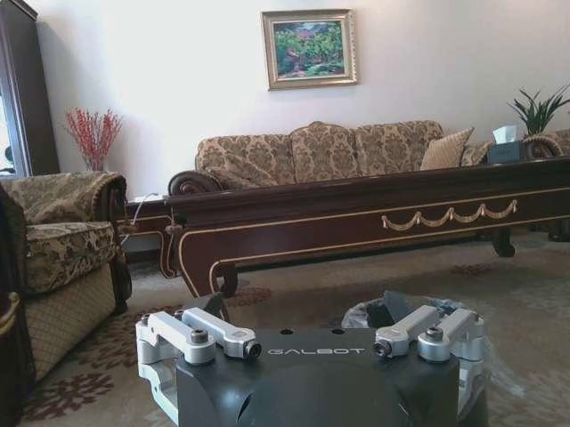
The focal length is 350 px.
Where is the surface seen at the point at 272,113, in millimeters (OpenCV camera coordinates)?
(-122, -922, 3062)

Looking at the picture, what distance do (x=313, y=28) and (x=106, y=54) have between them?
1.76 metres

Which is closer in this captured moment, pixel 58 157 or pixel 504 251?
pixel 504 251

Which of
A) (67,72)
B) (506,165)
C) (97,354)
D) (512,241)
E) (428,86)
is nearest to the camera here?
(506,165)

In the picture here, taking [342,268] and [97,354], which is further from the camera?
[342,268]

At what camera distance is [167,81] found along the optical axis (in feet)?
9.62

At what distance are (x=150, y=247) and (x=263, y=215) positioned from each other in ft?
7.03

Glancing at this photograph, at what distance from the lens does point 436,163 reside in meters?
2.62

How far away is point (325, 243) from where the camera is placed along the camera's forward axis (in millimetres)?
1049

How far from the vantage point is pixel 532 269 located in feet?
5.36

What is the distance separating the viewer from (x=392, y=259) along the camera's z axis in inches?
84.13

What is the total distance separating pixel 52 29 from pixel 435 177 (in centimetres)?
323.3

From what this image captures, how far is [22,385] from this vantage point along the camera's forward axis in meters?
0.88

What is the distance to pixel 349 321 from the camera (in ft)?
1.97

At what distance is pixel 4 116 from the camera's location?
97.29 inches

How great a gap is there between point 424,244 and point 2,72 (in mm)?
3105

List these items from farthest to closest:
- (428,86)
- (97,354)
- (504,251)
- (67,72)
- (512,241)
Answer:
(428,86) → (67,72) → (512,241) → (504,251) → (97,354)

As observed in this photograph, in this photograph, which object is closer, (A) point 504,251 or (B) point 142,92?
(A) point 504,251

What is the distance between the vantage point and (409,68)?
318.4 centimetres

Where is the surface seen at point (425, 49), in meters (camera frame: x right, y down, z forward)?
(1.267, -1.556, 3.191)

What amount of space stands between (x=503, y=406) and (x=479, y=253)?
150.8 cm

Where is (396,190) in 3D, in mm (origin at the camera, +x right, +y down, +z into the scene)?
(329, -84, 1050)

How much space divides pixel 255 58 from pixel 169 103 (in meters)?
0.83
